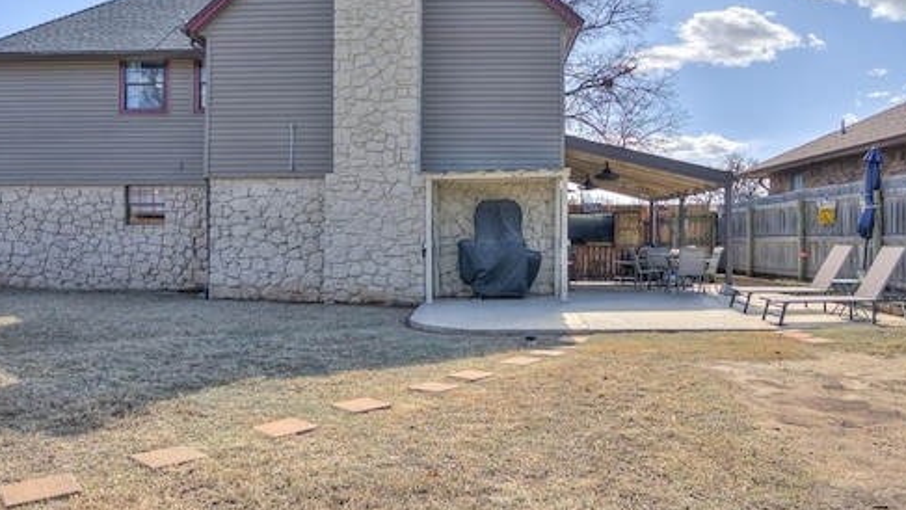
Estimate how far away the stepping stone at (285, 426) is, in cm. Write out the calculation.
Endpoints: (257, 432), (314, 423)
True size ≈ 35.2 cm
Apparent size = sqrt((314 - 257)^2 + (432 - 423)^2) = 58 px
Focal length ≈ 690 px
Distance = focal length * true size / apparent size = 690 * 35.2 / 58 = 418.8 cm
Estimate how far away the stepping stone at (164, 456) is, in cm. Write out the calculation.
Endpoints: (136, 463), (202, 452)
True size ≈ 35.5 cm
Apparent size = sqrt((202 - 136)^2 + (463 - 452)^2) = 67 px
Distance = focal length * true size / apparent size = 690 * 35.5 / 67 = 365.6 cm
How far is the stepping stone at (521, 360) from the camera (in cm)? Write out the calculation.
Endpoints: (502, 360), (540, 360)
True size ≈ 35.5 cm
Apparent size = 540 - 502 = 38 px
Distance = focal length * true size / apparent size = 690 * 35.5 / 38 = 644.6 cm
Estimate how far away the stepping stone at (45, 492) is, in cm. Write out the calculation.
Endpoints: (0, 497), (79, 481)
True size ≈ 38.1 cm
Apparent size = sqrt((79 - 0)^2 + (497 - 481)^2) = 81 px
Distance = focal length * true size / apparent size = 690 * 38.1 / 81 = 324.6 cm
